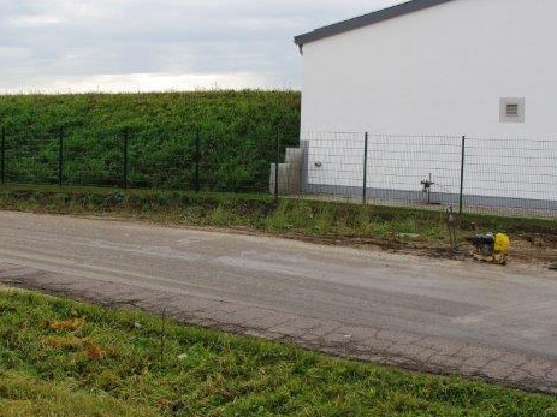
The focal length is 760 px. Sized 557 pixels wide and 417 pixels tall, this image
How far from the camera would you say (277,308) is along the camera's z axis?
848 centimetres

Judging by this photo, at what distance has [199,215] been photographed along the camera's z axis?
1738cm

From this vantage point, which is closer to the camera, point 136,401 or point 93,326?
point 136,401

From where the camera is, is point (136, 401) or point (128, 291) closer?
point (136, 401)

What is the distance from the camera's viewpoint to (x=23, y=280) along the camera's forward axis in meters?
9.77

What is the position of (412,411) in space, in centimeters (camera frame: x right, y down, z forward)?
(93, 142, 536)

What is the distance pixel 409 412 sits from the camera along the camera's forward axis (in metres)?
5.33

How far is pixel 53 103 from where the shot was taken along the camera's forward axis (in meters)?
32.6

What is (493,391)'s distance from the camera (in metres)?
5.75

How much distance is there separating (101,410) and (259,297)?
398cm

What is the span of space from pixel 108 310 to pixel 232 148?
16.7 m

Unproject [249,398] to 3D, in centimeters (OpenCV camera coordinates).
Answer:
(-22, 141, 562)

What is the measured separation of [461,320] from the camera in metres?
8.16

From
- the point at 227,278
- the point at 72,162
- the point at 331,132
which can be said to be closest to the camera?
the point at 227,278

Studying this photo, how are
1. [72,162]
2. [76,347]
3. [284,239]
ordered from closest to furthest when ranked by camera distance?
[76,347], [284,239], [72,162]

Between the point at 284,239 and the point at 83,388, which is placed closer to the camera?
the point at 83,388

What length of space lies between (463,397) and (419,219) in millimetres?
10766

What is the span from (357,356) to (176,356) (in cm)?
159

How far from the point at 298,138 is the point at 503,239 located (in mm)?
11720

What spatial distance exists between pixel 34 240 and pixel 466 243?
782 cm

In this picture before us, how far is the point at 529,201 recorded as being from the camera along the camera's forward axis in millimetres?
18156

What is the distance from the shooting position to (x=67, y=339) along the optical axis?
6.91m

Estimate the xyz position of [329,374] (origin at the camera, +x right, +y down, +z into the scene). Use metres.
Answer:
(0.40, 1.32, 6.07)
